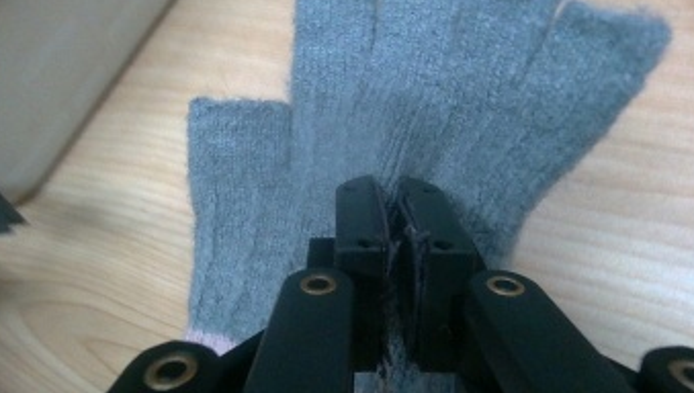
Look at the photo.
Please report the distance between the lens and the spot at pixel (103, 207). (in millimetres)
202mm.
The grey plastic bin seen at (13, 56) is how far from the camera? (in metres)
Close to 0.184m.
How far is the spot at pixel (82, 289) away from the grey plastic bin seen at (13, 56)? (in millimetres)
Straight line: 103mm.
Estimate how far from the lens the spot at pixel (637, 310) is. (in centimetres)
14.0cm or so.
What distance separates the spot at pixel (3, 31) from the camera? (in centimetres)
Its depth is about 17.8cm.
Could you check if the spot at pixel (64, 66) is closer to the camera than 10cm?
No
